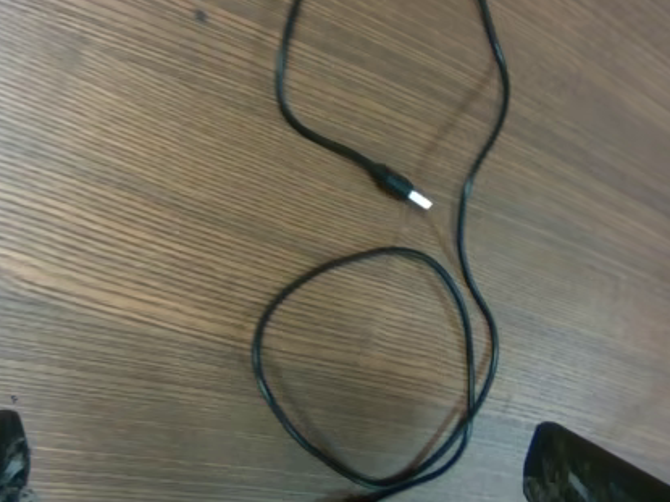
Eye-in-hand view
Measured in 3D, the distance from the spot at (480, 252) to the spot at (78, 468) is 22 cm.
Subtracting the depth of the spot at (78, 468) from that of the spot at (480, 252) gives 10 cm.
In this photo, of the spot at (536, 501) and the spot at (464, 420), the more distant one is the spot at (464, 420).
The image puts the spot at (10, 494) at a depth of 8 cm.
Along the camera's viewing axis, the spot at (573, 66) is 32 cm out.
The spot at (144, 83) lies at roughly 21 cm from the camera.
